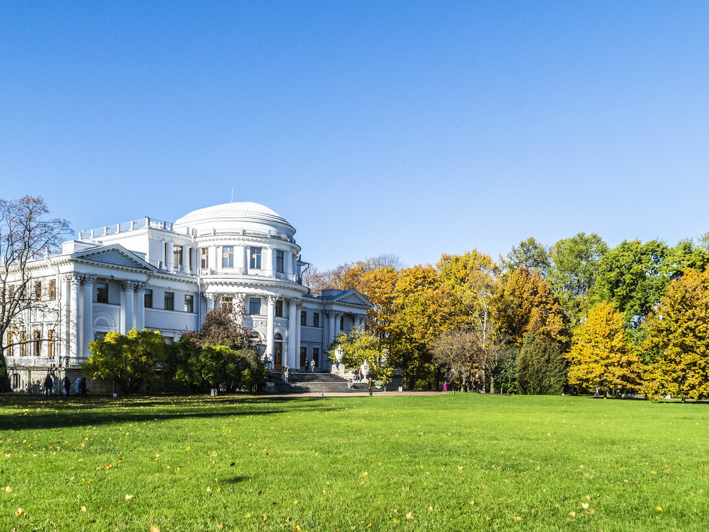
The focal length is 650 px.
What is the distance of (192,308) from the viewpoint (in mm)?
57866

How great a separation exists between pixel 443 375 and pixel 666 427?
41945 mm

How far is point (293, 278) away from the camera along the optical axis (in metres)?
62.6

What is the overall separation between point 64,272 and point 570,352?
126ft

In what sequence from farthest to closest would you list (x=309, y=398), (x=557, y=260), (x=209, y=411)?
(x=557, y=260) → (x=309, y=398) → (x=209, y=411)

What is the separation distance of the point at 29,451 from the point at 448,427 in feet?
34.9

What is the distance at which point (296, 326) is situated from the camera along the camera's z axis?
6138 centimetres

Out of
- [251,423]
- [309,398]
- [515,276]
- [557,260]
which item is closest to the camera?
[251,423]

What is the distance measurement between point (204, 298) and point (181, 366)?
1693 cm

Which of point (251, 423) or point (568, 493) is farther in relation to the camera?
point (251, 423)

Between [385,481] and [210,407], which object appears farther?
[210,407]

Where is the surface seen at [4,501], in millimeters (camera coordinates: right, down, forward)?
(-4242, 2846, 7711)

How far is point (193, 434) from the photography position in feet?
49.2

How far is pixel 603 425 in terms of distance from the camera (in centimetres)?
1933

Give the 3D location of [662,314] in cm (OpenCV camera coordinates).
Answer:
(1930, 307, 4100)

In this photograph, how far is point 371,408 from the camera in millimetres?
27621

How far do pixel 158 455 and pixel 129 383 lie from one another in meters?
32.4

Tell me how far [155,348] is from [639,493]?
3506 cm

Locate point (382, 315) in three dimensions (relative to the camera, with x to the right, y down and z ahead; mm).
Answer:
(2646, 4718, 61524)

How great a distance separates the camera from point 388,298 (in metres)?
65.6

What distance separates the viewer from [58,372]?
44.6m

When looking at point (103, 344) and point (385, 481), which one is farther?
point (103, 344)

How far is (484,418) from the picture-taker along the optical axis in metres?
21.8
